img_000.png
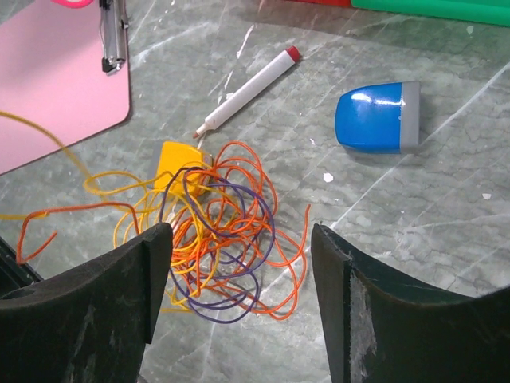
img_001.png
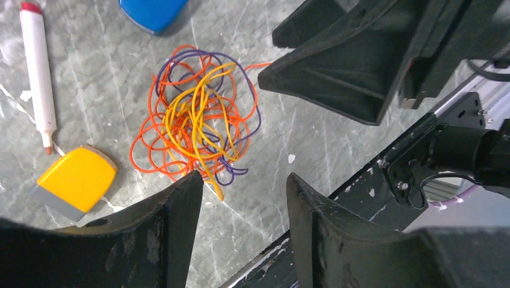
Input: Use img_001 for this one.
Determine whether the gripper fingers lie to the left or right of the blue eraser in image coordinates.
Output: Right.
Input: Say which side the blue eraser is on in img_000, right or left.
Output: Right.
